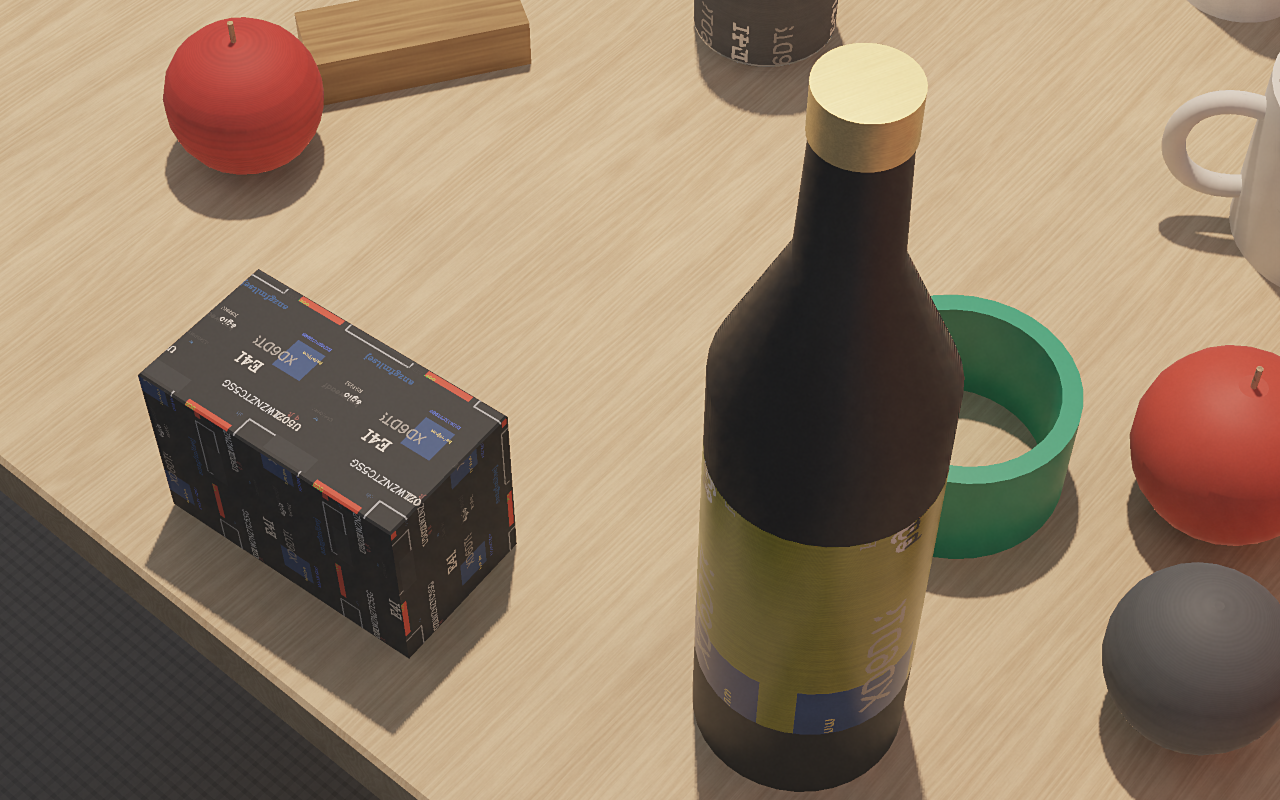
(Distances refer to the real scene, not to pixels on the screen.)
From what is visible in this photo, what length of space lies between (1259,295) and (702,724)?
31.7 centimetres

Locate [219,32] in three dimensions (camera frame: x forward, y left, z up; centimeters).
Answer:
(91.3, 17.8, 15.5)

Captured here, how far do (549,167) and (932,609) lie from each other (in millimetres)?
275

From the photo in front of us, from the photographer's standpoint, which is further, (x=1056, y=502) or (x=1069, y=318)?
(x=1069, y=318)

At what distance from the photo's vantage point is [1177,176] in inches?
35.93

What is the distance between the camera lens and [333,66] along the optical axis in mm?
959

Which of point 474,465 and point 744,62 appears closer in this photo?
point 474,465

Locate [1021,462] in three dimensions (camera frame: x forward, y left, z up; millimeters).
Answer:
(790, -139, -23)

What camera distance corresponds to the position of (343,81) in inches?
38.09

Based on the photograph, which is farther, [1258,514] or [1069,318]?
[1069,318]

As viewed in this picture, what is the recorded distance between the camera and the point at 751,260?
0.917m

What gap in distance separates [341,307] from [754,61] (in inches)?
8.94

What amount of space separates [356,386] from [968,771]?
0.841ft

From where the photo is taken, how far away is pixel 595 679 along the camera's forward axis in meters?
0.788

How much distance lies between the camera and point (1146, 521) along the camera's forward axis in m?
0.833

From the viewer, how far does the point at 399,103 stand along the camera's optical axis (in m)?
0.976

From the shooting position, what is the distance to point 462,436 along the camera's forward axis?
756mm
